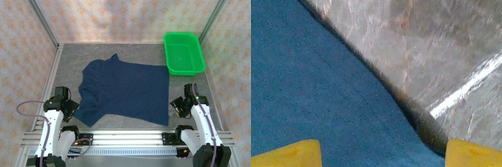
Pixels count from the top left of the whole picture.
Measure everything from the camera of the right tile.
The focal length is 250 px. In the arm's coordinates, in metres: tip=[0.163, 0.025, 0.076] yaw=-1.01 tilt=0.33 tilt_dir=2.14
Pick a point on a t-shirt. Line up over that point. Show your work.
T-shirt: at (258, 52)
Spot straight below the gripper: (418, 69)
Error right in the picture ≈ -0.114 m
Error up in the picture ≈ -0.003 m
Picture right, in the arm's axes = (cos(yaw), sin(yaw)) = (cos(-1.01), sin(-1.01)) = (0.532, -0.847)
Picture up, in the arm's axes = (-sin(yaw), cos(yaw)) = (0.847, 0.532)
Move = error right × picture right + error up × picture up = -0.114 × (0.532, -0.847) + (-0.003) × (0.847, 0.532) = (-0.063, 0.095) m
Goal = tip + move = (0.163, 0.025) + (-0.063, 0.095) = (0.100, 0.120) m
Distance to move = √((-0.063)² + 0.095²) = 0.114 m
Already lined up (within 0.02 m)? 0.114 ≥ 0.02, so no
